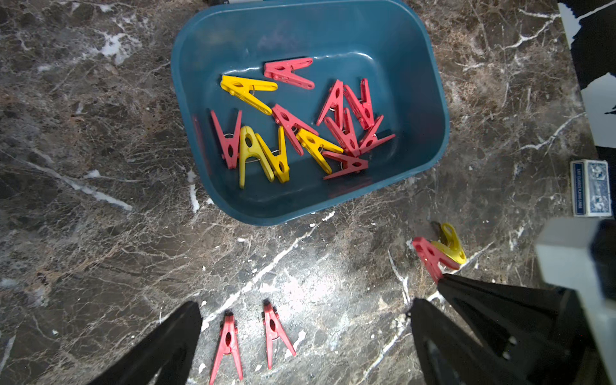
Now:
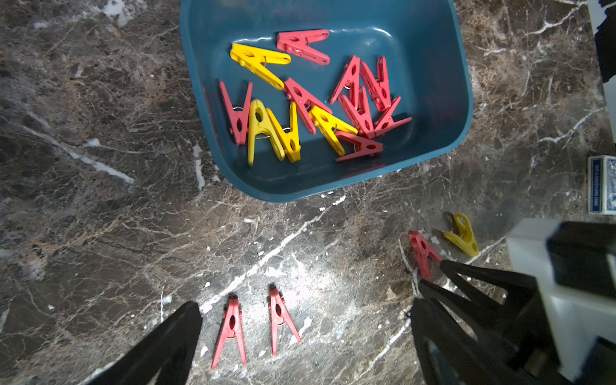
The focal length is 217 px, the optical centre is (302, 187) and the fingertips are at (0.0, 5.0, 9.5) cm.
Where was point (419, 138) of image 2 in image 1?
[404, 154]
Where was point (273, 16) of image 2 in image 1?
[260, 48]
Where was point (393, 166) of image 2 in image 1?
[381, 182]
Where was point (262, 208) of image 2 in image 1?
[254, 227]
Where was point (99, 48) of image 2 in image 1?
[98, 86]
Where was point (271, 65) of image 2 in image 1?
[259, 93]
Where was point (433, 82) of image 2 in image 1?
[413, 102]
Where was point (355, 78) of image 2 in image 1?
[339, 100]
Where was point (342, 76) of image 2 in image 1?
[327, 99]
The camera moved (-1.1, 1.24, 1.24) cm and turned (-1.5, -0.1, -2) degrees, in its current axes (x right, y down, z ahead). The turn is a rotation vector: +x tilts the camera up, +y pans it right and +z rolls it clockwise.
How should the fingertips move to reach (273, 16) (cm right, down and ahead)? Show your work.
Match in image 1: (260, 48)
Lens distortion: small
Corrected for the turn = (260, 48) rotated by (1.5, 0.1, 2) degrees = (265, 38)
Disparity in y = 38 - 16 = 22 px
Pixels from centre = 38 - 187 = -149 px
Depth = (focal length · move down - pixels from centre · move ahead) / disparity = (217 · 1.24 - (-149) · 1.24) / 22 = (269.08 - (-184.76)) / 22 = 453.84 / 22 = 20.6 cm
Right of the camera ≈ -2.7 cm
Down from the camera ≈ -15.2 cm
Offset = (right, down, depth) - fingertips = (-2.7, -15.2, 20.6) - (0.0, 5.0, 9.5) = (-2.7, -20.2, 11.1) cm
Between the fingers? no
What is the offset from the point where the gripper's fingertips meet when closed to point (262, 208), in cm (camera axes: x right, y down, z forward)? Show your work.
Match in image 1: (254, 227)
Lens distortion: small
Corrected for the turn = (254, 227) rotated by (1.5, 0.1, 2) degrees = (253, 219)
Disparity in y = 219 - 208 = 11 px
Pixels from centre = 219 - 187 = 32 px
Depth = (focal length · move down - pixels from centre · move ahead) / disparity = (217 · 1.24 - 32 · 1.24) / 11 = (269.08 - 39.68) / 11 = 229.4 / 11 = 20.9 cm
Right of the camera = (x - centre x) · depth / focal length = (262 - 302) · 20.9 / 217 = -3.9 cm
Down from the camera = (y - centre y) · depth / focal length = (208 - 187) · 20.9 / 217 = 2.0 cm
Offset = (right, down, depth) - fingertips = (-3.9, 2.0, 20.9) - (0.0, 5.0, 9.5) = (-3.9, -3.0, 11.4) cm
Between the fingers? no
